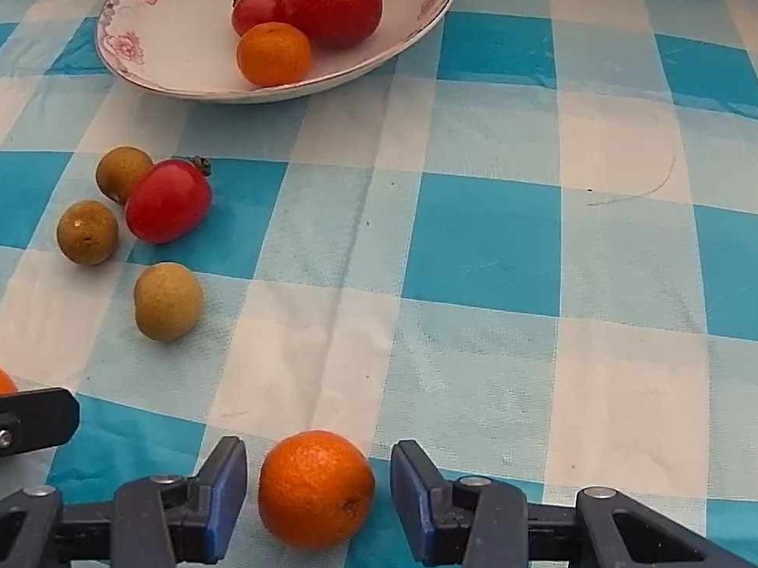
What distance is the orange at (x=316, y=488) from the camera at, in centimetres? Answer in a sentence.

In camera coordinates, the orange at (x=316, y=488) has a depth of 13 centimetres.

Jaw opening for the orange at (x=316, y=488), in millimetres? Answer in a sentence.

The width of the orange at (x=316, y=488) is 29 millimetres.

